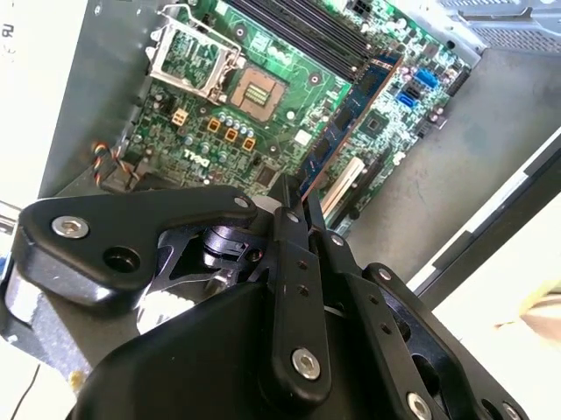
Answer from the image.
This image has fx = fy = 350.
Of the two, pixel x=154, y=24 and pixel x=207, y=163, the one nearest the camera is pixel x=154, y=24.
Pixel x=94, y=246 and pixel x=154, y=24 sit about 25.1 centimeters from each other.
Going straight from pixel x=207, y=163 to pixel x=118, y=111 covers 9.3 centimeters.
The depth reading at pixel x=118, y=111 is 28.5 centimeters.
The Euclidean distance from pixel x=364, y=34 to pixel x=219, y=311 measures 29.1 centimeters.
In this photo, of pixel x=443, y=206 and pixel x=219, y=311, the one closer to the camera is pixel x=219, y=311.
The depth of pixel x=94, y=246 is 6.9 centimeters.
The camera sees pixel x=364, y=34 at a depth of 29.3 centimeters.
